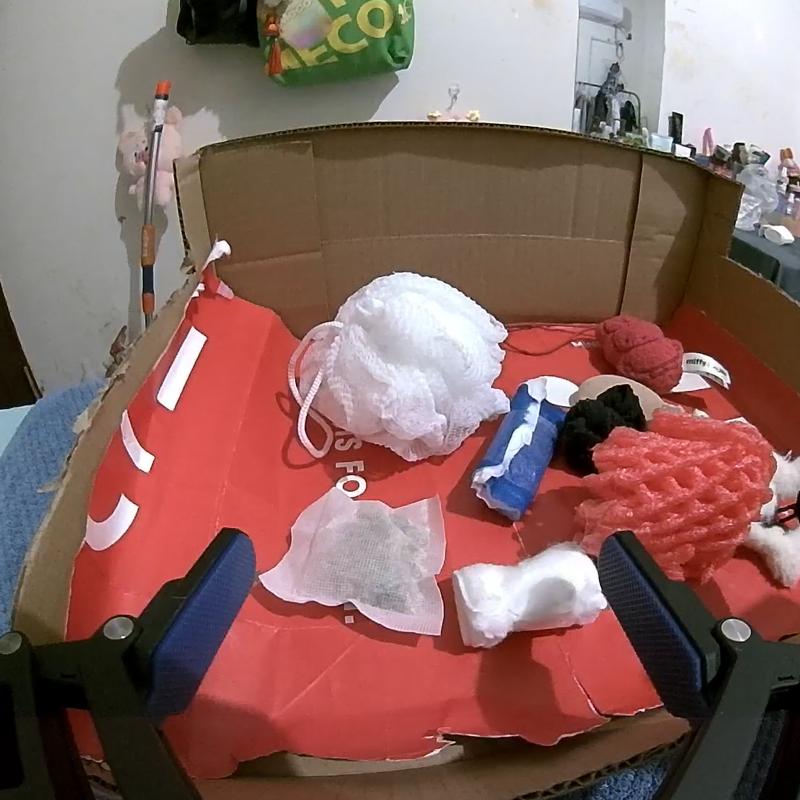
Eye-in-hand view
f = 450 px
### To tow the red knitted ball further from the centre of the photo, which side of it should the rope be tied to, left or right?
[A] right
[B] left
A

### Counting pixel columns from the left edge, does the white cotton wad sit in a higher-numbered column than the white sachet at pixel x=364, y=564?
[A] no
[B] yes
B

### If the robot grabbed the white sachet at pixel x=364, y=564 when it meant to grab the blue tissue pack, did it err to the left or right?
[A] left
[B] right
A

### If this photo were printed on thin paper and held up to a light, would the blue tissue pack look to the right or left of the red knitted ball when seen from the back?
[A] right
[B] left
A

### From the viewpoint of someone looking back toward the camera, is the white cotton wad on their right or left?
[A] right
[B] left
B

